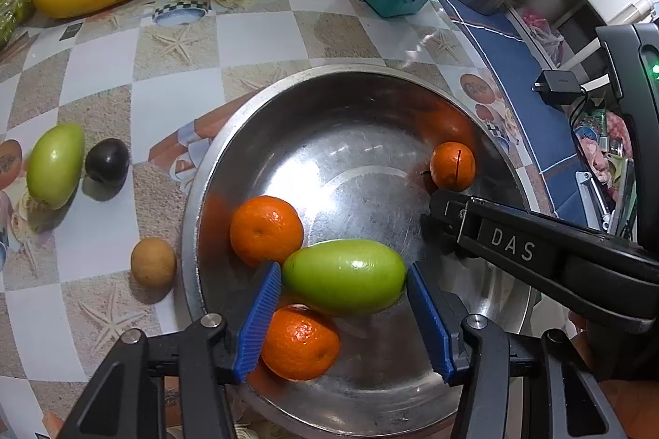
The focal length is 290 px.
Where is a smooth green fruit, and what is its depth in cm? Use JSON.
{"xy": [347, 277], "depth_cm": 11.2}
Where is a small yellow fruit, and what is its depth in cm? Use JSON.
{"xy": [153, 258], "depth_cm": 11.4}
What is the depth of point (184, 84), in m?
0.16
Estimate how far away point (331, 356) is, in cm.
12.0
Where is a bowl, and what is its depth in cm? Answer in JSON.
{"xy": [342, 141], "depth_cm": 19.0}
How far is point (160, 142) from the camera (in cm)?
14.9
